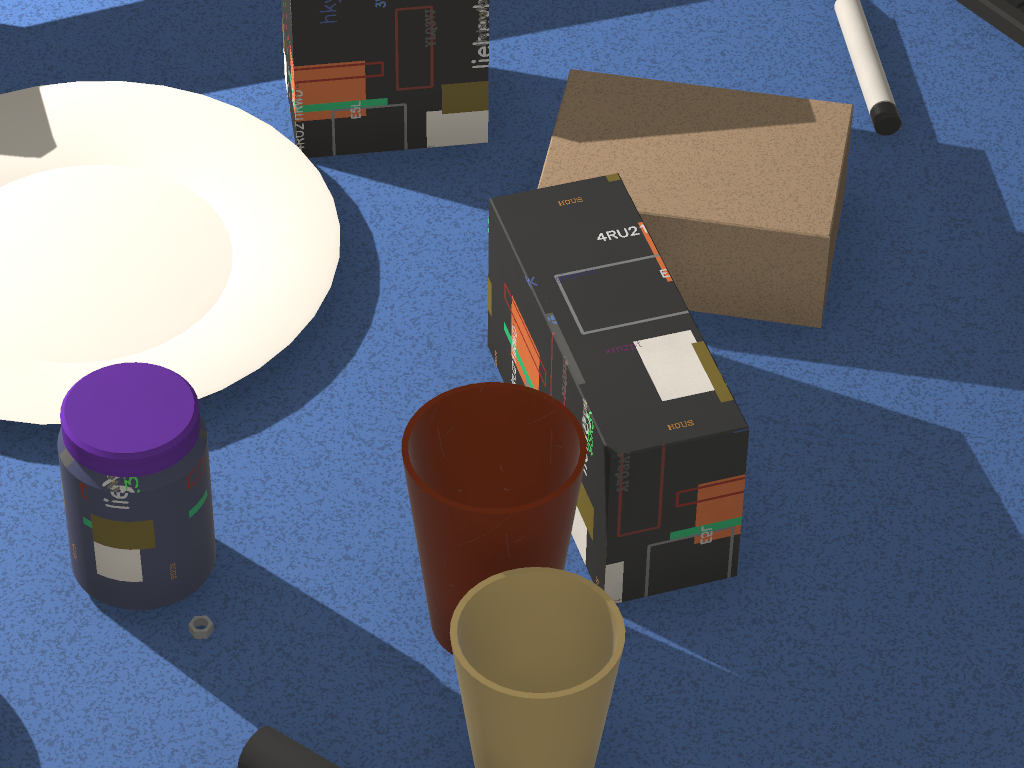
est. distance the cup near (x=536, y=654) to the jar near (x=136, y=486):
0.2 m
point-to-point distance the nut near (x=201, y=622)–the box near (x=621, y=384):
0.2 m
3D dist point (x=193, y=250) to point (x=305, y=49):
0.1 m
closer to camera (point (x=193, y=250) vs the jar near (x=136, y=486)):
the jar near (x=136, y=486)
